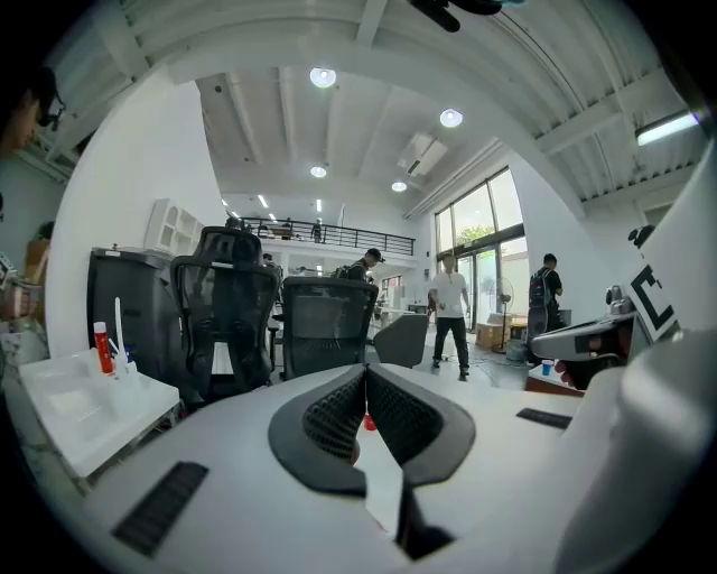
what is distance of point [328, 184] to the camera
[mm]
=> Its depth is about 5402 mm.
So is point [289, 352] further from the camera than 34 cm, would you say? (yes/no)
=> yes
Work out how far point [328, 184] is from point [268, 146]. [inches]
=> roughly 93.3 in
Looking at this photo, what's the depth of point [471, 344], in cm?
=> Estimated at 318.0 cm.
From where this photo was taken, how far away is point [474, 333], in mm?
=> Around 4014 mm.
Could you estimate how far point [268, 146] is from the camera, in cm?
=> Roughly 399.2 cm from the viewpoint.
